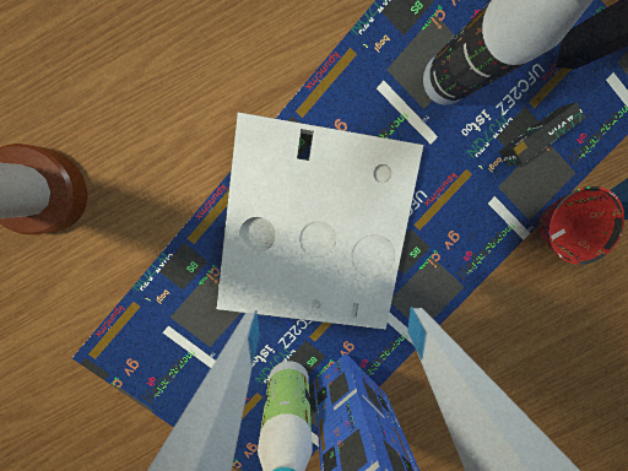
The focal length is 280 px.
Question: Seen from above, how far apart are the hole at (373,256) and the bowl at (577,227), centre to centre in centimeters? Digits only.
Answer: 22.8

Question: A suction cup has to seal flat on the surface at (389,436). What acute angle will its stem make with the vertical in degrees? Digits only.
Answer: 90

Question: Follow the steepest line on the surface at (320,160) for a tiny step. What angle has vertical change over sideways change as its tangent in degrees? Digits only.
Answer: 0

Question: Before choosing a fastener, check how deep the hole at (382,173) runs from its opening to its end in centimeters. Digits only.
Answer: 0.7

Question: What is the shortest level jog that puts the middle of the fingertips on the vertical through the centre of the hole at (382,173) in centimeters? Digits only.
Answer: 11.1

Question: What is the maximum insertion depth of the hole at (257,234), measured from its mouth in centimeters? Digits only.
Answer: 1.2

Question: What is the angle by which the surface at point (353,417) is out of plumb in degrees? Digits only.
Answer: 0

